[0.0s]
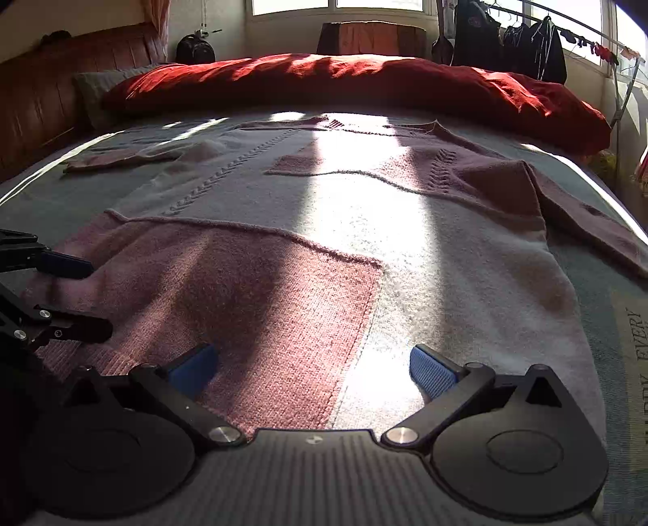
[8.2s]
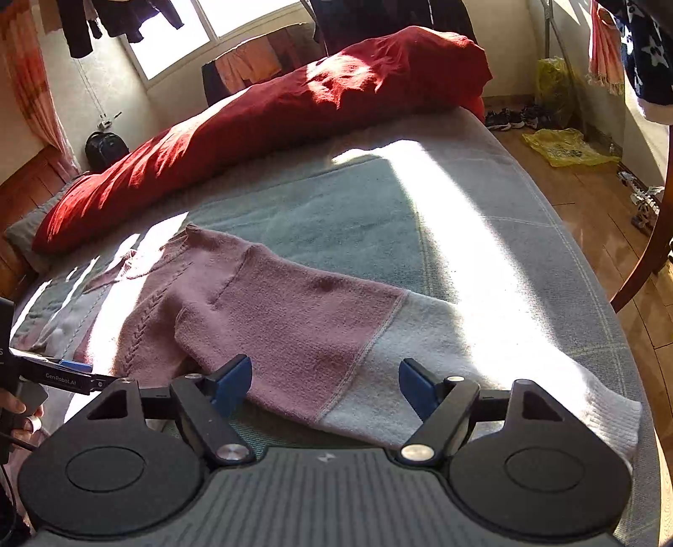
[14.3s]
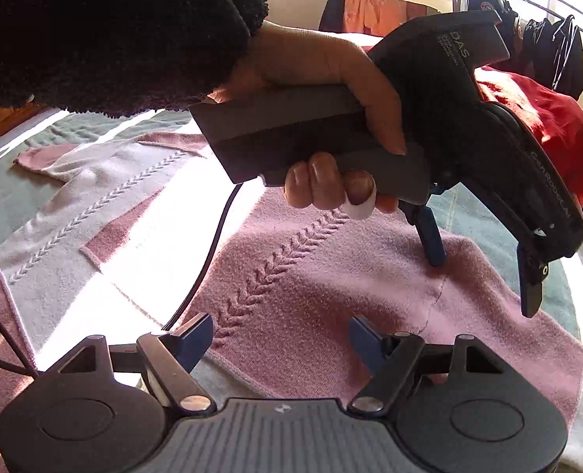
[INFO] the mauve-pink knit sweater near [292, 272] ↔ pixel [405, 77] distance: 6.1 inches
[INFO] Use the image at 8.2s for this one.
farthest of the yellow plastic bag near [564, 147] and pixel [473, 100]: the yellow plastic bag near [564, 147]
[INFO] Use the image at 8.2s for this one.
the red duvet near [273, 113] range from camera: 22.3 inches
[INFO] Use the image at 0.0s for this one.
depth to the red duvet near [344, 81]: 25.0 inches
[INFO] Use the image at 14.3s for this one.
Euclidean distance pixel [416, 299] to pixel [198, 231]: 7.6 inches
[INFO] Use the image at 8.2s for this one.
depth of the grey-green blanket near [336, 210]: 14.7 inches
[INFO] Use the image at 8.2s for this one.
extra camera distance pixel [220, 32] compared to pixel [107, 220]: 36.7 inches
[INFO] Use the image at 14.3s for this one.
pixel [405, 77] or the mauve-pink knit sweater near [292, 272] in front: pixel [405, 77]
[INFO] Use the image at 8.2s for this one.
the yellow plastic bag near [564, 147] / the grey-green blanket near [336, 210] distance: 62.4 inches
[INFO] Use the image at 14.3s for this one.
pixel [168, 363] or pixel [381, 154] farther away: pixel [381, 154]
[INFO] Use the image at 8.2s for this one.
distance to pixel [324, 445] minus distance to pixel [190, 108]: -77.4 inches
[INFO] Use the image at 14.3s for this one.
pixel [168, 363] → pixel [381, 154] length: 5.7 inches
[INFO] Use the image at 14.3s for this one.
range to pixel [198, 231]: 10.0 inches
